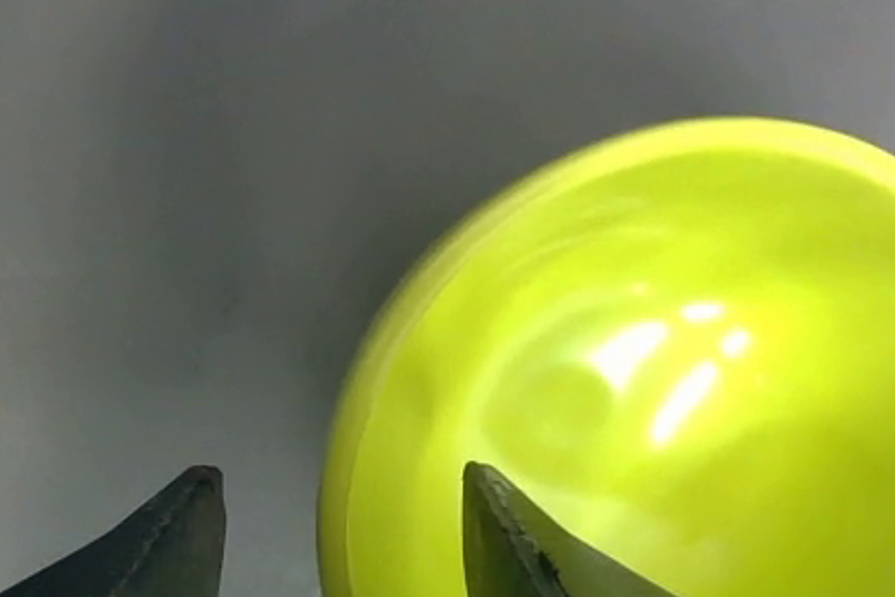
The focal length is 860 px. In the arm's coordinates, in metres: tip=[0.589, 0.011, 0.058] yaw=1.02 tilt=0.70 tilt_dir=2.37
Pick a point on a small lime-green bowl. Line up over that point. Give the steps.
Small lime-green bowl: pixel (696, 396)
Spot straight below the gripper: (339, 487)
Gap right in the image ~ 0.070 m
Gap up in the image ~ 0.012 m
Image right, in the arm's axes = (cos(yaw), sin(yaw)) = (cos(1.02), sin(1.02)) = (0.523, 0.852)
Image up, in the arm's axes = (-sin(yaw), cos(yaw)) = (-0.852, 0.523)
Move = gap right * image right + gap up * image up = 0.070 * (0.523, 0.852) + 0.012 * (-0.852, 0.523) = (0.026, 0.066) m
New position = tip + move = (0.589, 0.011) + (0.026, 0.066) = (0.615, 0.077) m
Distance to move = sqrt(0.026**2 + 0.066**2) = 0.071 m
Lined up already (within 0.02 m)? 0.071 >= 0.02, so no
